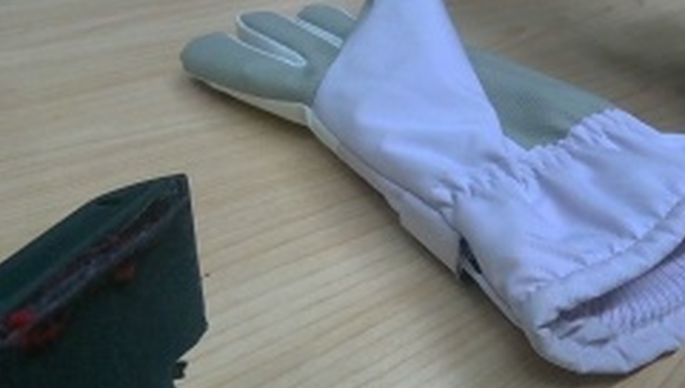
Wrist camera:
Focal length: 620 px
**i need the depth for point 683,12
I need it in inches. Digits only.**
15.1

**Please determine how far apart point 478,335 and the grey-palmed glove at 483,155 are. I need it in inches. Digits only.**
2.1

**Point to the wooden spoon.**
Wooden spoon not visible

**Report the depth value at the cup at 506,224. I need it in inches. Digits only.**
Can't see any cup

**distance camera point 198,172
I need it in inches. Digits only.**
9.5

